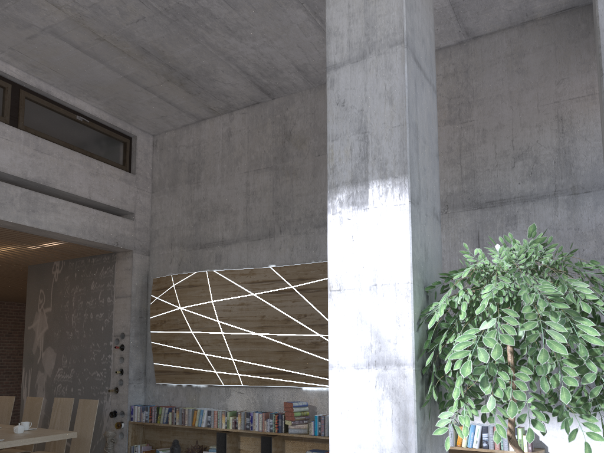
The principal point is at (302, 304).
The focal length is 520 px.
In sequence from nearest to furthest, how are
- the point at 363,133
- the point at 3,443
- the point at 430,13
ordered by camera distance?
the point at 363,133 → the point at 430,13 → the point at 3,443

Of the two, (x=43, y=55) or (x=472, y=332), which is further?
(x=43, y=55)

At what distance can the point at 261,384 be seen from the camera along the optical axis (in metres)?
6.53

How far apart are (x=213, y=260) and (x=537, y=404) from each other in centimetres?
577

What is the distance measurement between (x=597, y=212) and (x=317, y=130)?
3.35m

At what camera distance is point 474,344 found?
6.31 ft

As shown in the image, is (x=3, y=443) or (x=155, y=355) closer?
(x=3, y=443)

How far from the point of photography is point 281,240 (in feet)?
21.8

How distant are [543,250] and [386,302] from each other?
2.18ft

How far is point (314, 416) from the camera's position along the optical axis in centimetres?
586

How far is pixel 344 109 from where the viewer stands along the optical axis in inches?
96.4

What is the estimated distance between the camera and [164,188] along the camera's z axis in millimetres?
7801

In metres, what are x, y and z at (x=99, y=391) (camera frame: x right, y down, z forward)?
(-2.99, 1.28, 7.63)

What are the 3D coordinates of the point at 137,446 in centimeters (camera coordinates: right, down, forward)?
(-232, 200, 728)

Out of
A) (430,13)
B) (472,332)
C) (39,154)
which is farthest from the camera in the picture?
(39,154)

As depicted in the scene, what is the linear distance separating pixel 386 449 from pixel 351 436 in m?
0.16

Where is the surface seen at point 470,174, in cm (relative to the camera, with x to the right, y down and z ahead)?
(180, -139, 552)

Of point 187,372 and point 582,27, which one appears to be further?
point 187,372

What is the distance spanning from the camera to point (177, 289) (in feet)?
23.1

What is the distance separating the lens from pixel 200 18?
5.29 metres

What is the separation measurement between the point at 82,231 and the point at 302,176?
2989mm

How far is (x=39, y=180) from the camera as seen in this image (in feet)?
20.8

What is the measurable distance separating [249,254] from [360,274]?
4.69 metres
